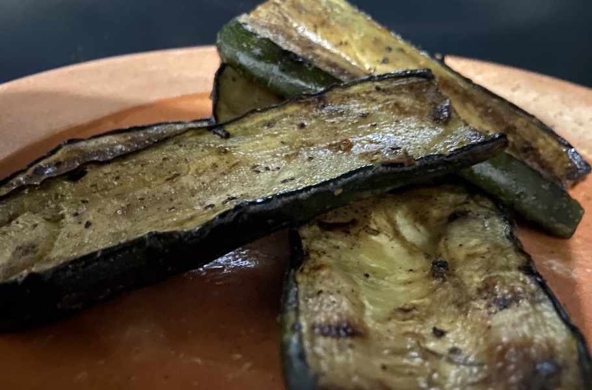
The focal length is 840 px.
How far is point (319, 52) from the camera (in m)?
0.252
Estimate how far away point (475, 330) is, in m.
0.187
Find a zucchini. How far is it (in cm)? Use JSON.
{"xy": [496, 184], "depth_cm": 23.3}
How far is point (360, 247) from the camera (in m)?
0.209
